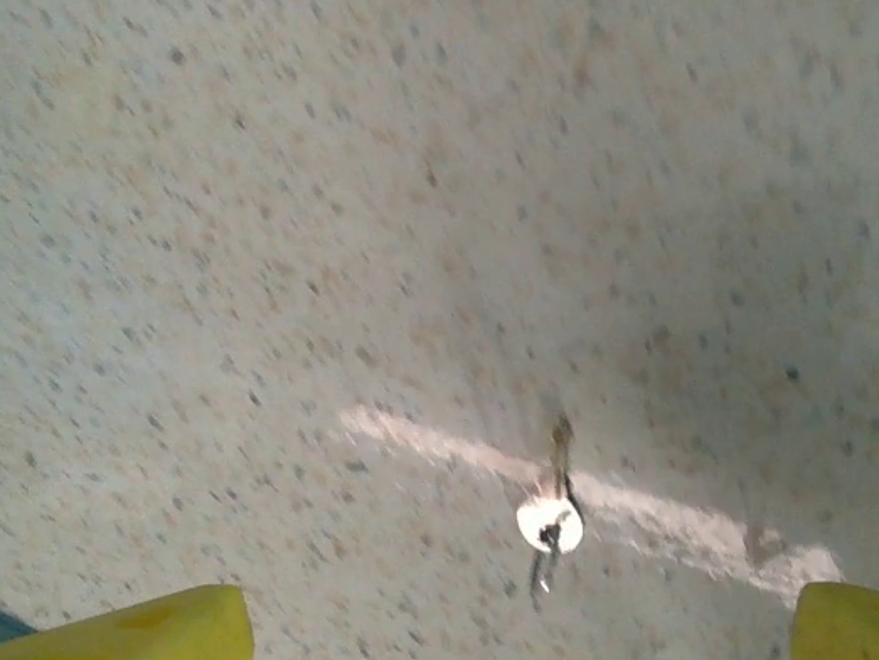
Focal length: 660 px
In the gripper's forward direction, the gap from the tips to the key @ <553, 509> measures 5 centimetres.
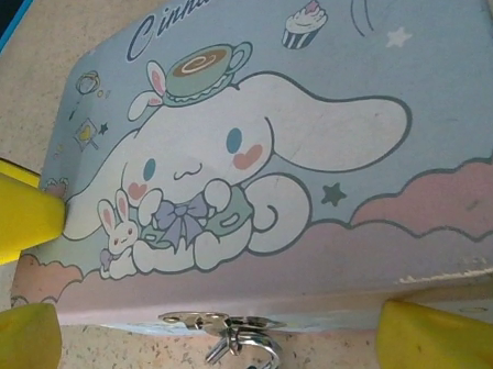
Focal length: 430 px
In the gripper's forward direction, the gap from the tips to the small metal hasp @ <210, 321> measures 2 centimetres.
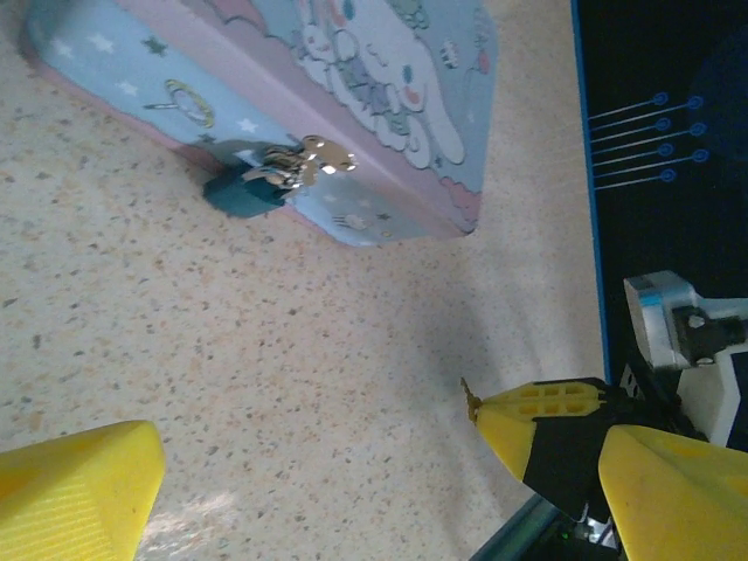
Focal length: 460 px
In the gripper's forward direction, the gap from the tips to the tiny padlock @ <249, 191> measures 11 centimetres.
